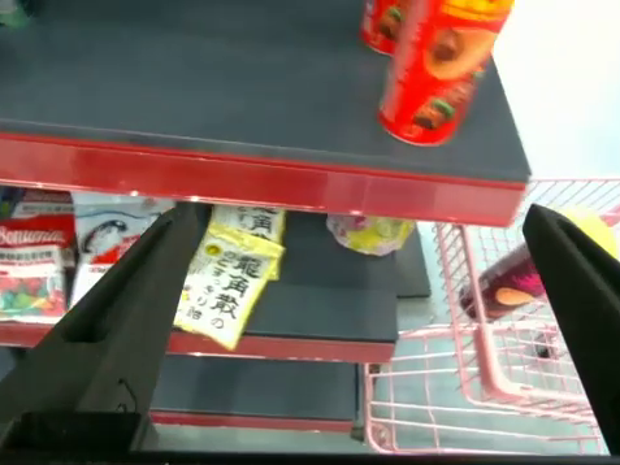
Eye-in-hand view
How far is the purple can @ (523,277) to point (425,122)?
299mm
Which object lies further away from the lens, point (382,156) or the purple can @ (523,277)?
the purple can @ (523,277)
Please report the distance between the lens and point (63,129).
320mm
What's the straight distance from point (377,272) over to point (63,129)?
547mm
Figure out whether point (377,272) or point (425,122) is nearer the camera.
point (425,122)
